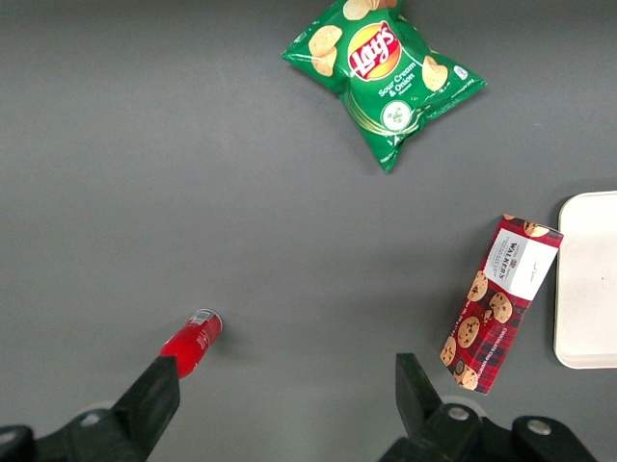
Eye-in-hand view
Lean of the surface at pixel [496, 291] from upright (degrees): 6°
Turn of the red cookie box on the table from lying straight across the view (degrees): 71°
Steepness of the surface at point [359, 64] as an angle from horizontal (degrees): 7°
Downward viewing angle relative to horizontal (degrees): 79°
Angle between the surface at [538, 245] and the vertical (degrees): 85°
